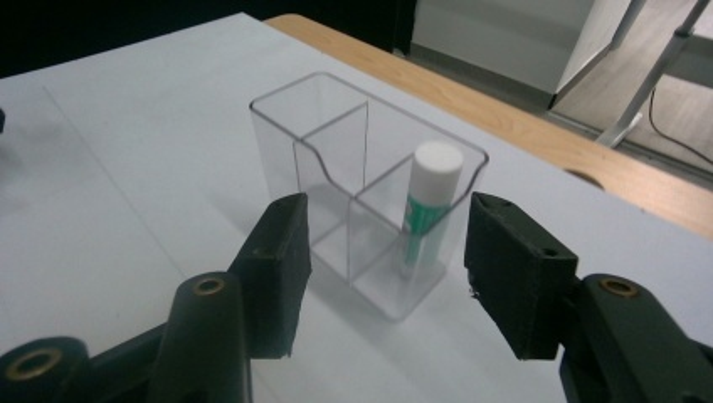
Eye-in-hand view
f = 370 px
<question>Considering only width, is the white ribbed cap at column 436, row 167 too wide to pass between fingers opened to 12 mm?</question>
<answer>Yes</answer>
<question>Camera directions only: what left/right, up/down and forward/back move takes the white ribbed cap at column 436, row 167 to the organizer at column 340, row 138?</question>
<answer>48 mm to the left, 21 mm up, 42 mm forward</answer>
